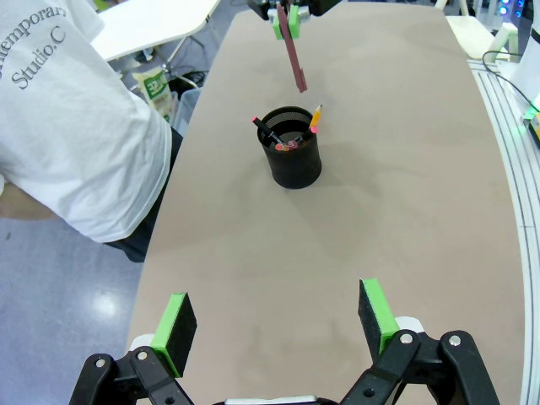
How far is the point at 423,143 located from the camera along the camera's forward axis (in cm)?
46.7

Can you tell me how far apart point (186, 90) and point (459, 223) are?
2024mm

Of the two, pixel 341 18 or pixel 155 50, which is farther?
pixel 155 50

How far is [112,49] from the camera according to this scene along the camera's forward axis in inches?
35.41

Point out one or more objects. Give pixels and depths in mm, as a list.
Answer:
- holder (291,161): 422 mm

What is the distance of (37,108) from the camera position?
38.9 centimetres

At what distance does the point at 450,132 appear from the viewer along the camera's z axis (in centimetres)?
46.5

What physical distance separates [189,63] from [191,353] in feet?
8.011

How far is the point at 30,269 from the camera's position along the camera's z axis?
178.8 cm

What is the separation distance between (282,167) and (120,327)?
1.501 m

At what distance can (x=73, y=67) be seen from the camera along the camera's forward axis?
17.29 inches

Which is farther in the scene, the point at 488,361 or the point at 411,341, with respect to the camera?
the point at 488,361

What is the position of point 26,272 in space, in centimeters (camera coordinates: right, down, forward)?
(-189.8, 49.4, 178.6)

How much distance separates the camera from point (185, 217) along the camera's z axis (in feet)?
1.650

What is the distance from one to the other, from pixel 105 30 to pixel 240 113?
98.6 centimetres

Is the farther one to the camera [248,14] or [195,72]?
[195,72]

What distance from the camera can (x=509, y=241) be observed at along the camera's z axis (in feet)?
1.193

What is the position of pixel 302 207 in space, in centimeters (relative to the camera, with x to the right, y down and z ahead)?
(4.6, -0.3, 46.5)
